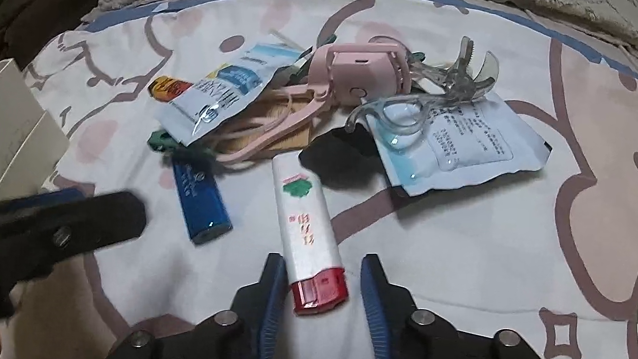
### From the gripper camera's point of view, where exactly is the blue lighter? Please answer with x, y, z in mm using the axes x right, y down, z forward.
(-64, 5, 144)

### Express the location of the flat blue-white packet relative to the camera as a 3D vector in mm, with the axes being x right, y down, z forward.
(70, -21, 133)

